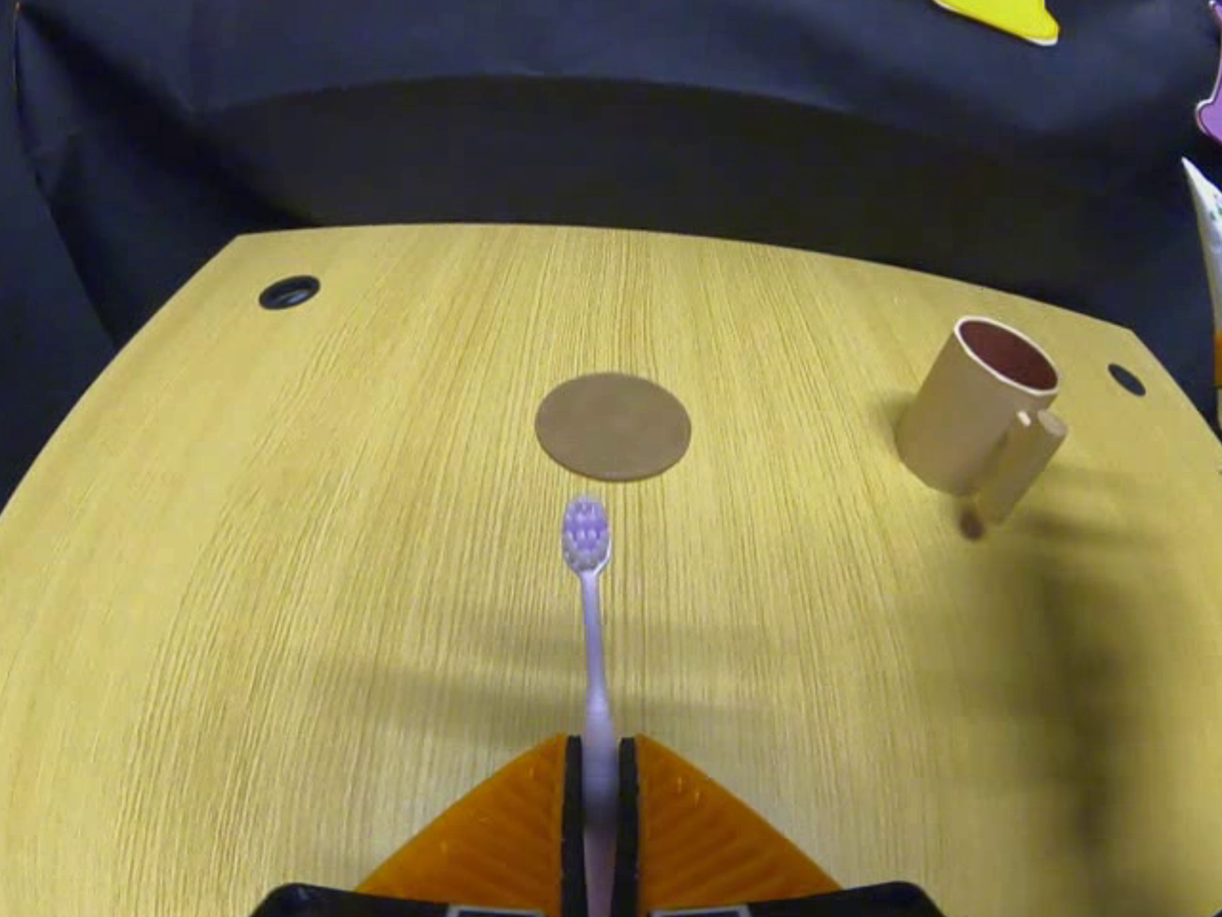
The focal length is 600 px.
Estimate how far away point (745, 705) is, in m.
0.235
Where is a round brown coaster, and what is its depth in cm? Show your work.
Location: (611, 423)
Edge pixels: (535, 426), (690, 426)
Size in the image = 690 - 535 = 155 px
Actual size ≈ 8.6 cm
Depth = focal length * actual size / size in the image = 600 * 8.6 / 155 = 33.3 cm
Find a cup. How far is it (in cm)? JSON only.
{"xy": [976, 426], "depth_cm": 28.6}
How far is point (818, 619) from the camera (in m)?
0.264
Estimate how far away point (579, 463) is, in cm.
31.2
